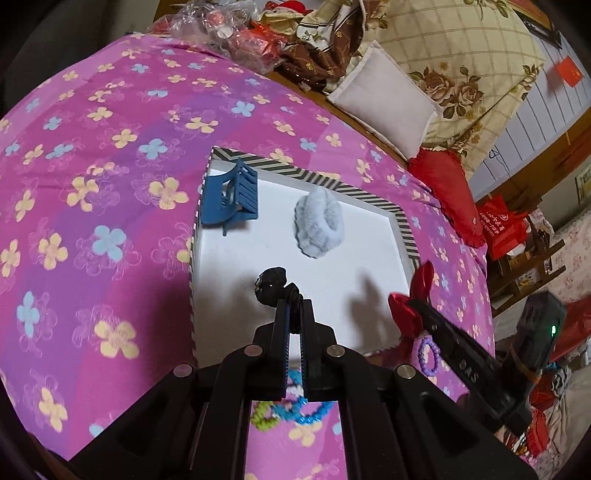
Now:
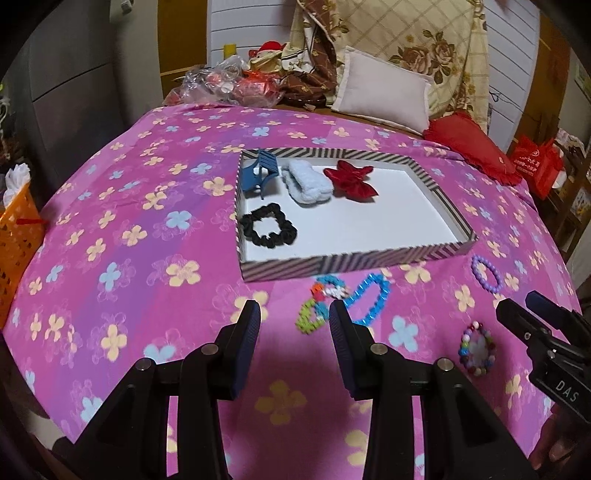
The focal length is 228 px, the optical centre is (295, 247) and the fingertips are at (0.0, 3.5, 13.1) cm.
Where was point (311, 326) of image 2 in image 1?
[266, 424]
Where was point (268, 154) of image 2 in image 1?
[250, 173]
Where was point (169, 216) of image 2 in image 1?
[97, 233]
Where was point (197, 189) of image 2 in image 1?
[139, 193]
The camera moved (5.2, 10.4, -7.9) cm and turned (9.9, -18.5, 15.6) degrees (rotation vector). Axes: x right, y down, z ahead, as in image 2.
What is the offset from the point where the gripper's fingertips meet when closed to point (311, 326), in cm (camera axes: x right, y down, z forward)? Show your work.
In image 1: (266, 424)
Lens distortion: too large to triangulate
Estimated depth ≈ 19.9 cm
Right of the camera ≈ 1.4 cm
Down from the camera ≈ 7.2 cm
Offset = (right, down, depth) − fingertips = (1.4, 7.2, 19.9) − (0.0, 3.5, 13.1) = (1.4, 3.7, 6.8) cm
Is that point where the fingertips would close? no
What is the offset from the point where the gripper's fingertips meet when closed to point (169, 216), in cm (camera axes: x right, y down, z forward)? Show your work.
In image 1: (97, 233)
Lens distortion: too large to triangulate
Estimated depth ≈ 28.4 cm
Right of the camera ≈ -17.8 cm
Down from the camera ≈ -4.5 cm
Offset = (right, down, depth) − fingertips = (-17.8, -4.5, 28.4) − (0.0, 3.5, 13.1) = (-17.8, -8.0, 15.3) cm
Is that point where the fingertips would close? no
